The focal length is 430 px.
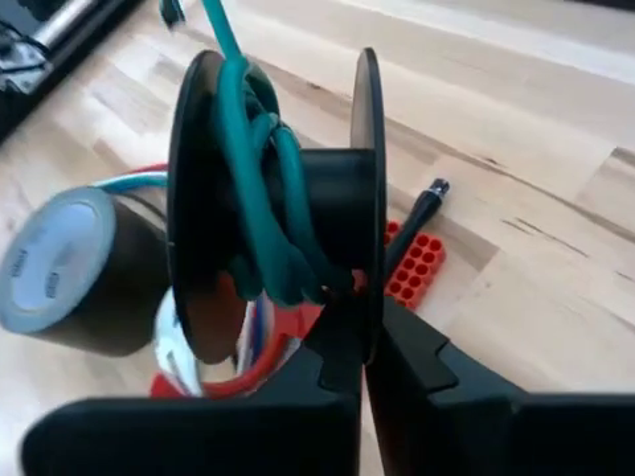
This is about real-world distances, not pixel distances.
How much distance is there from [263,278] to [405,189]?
0.689 ft

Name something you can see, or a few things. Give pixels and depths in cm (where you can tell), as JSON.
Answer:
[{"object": "small black spool", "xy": [341, 198], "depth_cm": 9.6}, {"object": "thin dark-green cord", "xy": [257, 159]}]

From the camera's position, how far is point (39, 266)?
0.937 feet

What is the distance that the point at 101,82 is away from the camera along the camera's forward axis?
51.7cm

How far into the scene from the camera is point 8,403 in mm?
336

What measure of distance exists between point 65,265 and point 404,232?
214mm

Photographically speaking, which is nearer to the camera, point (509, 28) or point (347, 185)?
point (347, 185)

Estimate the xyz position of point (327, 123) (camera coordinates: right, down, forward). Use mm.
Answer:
(8, -91, 340)

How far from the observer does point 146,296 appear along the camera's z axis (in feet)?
0.952

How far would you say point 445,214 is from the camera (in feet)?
0.870

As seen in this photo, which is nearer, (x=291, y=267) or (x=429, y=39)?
(x=291, y=267)

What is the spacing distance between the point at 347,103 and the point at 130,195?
0.697 feet

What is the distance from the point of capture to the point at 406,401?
0.067 meters

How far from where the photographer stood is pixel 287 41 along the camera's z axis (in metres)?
0.410

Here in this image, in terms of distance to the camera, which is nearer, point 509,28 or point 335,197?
point 335,197

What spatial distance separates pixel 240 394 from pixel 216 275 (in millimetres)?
177

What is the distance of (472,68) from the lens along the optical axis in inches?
12.17

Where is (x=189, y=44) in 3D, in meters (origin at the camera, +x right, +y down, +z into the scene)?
(-0.143, -0.218, 0.477)
